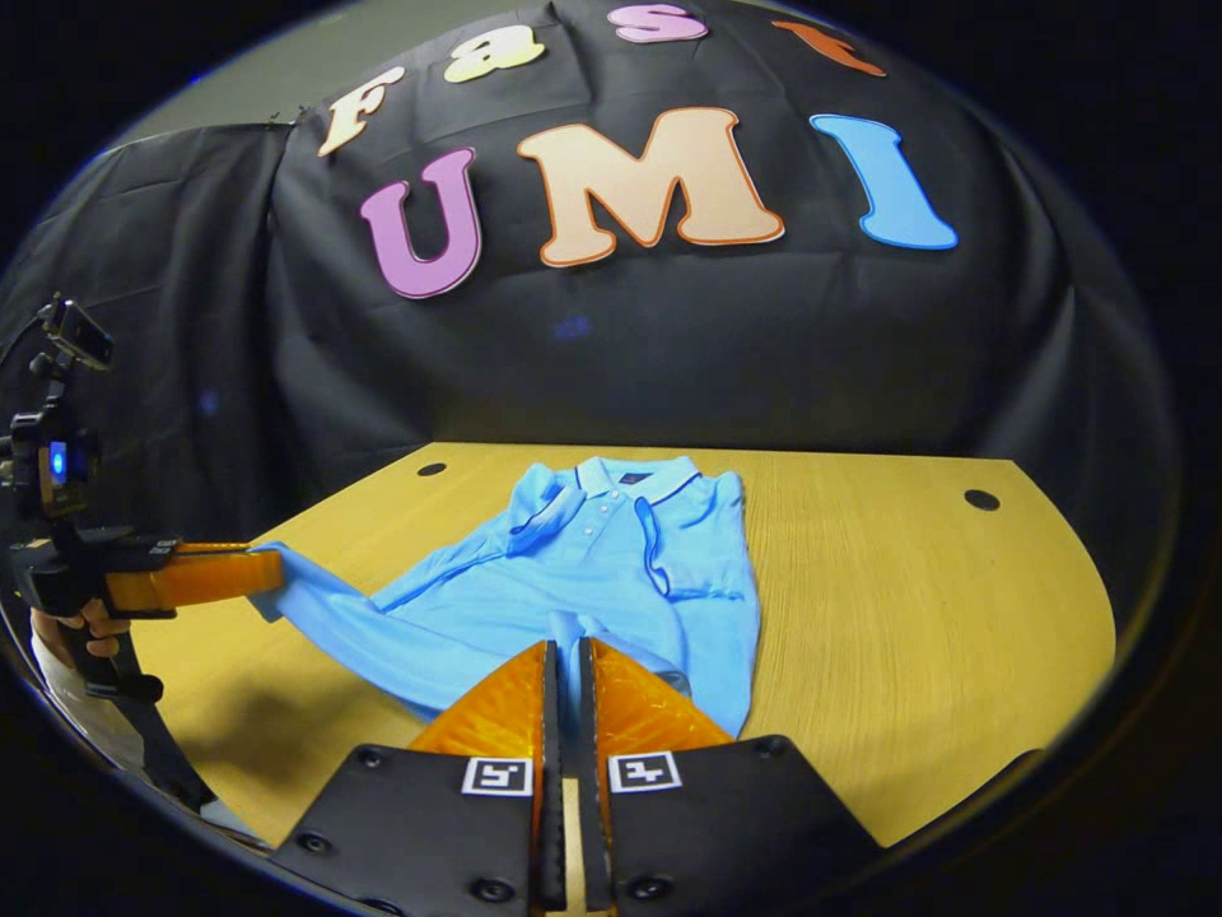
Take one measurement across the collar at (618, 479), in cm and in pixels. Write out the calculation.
Real span ≈ 15.1 cm
Edge pixels: (577, 480), (690, 479)
Span in pixels = sqrt((690 - 577)^2 + (480 - 479)^2) = 113 px
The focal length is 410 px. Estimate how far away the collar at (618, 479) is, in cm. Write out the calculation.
Depth = focal length * real span / span in pixels = 410 * 15.1 / 113 = 54.8 cm
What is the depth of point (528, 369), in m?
0.65
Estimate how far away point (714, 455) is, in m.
0.60
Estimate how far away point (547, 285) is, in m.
0.57
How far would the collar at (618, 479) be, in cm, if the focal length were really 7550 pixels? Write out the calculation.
Depth = focal length * real span / span in pixels = 7550 * 15.1 / 113 = 1008.9 cm
